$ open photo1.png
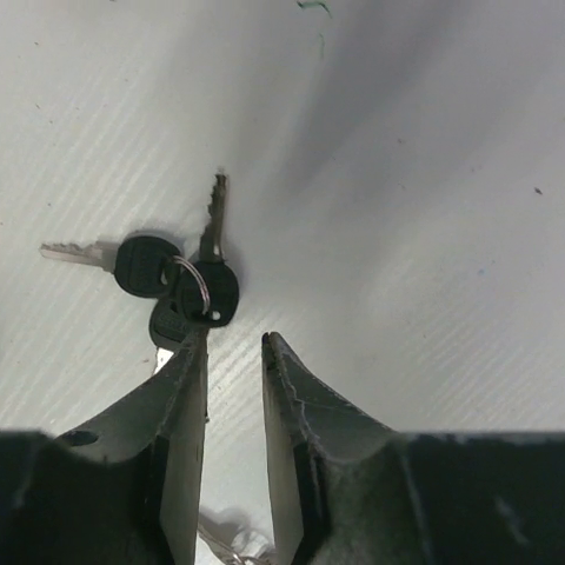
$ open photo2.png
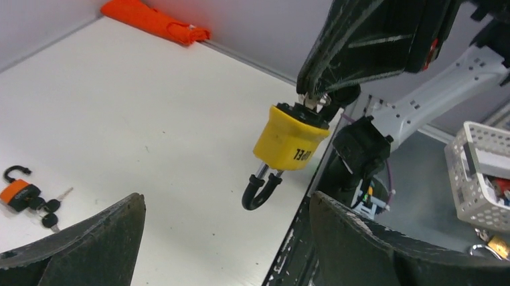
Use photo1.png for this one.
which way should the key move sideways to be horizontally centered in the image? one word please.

right

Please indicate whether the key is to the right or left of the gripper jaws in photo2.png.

left

